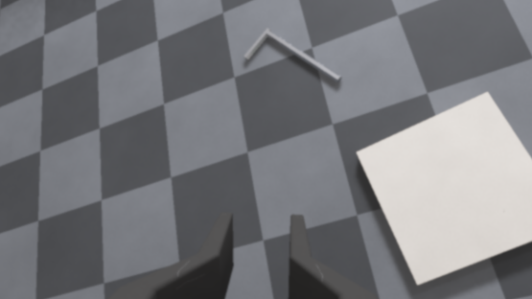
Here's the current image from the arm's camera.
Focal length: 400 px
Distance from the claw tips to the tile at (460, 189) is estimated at 4.1 inches.
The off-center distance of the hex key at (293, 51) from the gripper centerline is 0.5 inches to the right.
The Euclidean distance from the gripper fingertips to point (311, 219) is 2.8 inches.
